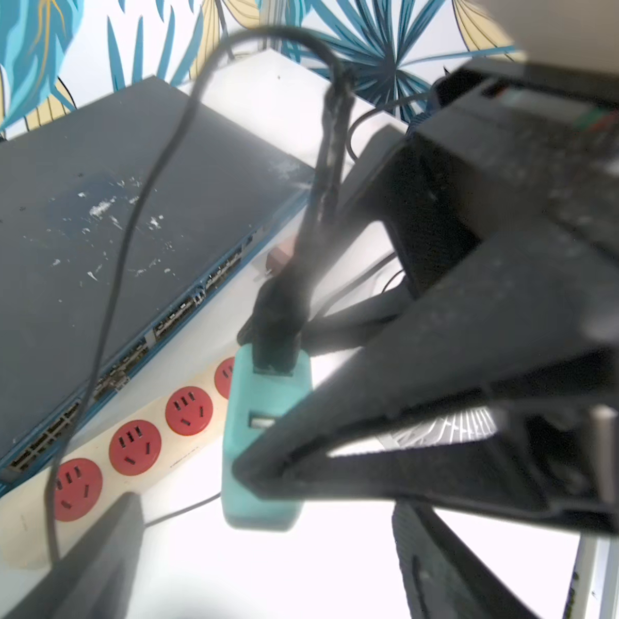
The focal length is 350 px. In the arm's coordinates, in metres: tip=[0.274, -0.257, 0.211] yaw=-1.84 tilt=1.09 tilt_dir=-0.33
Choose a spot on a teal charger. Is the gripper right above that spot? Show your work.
Teal charger: at (265, 396)
Going straight down, the gripper lands at: (266, 504)
Offset right in the picture ≈ -0.002 m
Offset up in the picture ≈ 0.024 m
Picture right, in the arm's axes = (cos(yaw), sin(yaw)) = (cos(-1.84), sin(-1.84)) = (-0.266, -0.964)
Picture up, in the arm's axes = (-sin(yaw), cos(yaw)) = (0.964, -0.266)
Move = offset right × picture right + offset up × picture up = -0.002 × (-0.266, -0.964) + 0.024 × (0.964, -0.266) = (0.024, -0.004) m
Target = tip + move = (0.274, -0.257) + (0.024, -0.004) = (0.298, -0.261) m
Length of the move = √(0.024² + (-0.004)²) = 0.024 m
Lined up (within 0.02 m)? 0.024 ≥ 0.02, so no
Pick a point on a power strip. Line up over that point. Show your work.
Power strip: at (124, 460)
Going straight down, the gripper lands at: (266, 504)
Offset right in the picture ≈ -0.083 m
Offset up in the picture ≈ 0.047 m
Picture right, in the arm's axes = (cos(yaw), sin(yaw)) = (cos(-1.84), sin(-1.84)) = (-0.266, -0.964)
Picture up, in the arm's axes = (-sin(yaw), cos(yaw)) = (0.964, -0.266)
Move = offset right × picture right + offset up × picture up = -0.083 × (-0.266, -0.964) + 0.047 × (0.964, -0.266) = (0.067, 0.068) m
Target = tip + move = (0.274, -0.257) + (0.067, 0.068) = (0.341, -0.189) m
Length of the move = √(0.067² + 0.068²) = 0.095 m
Lined up already (within 0.02 m)? 0.095 ≥ 0.02, so no
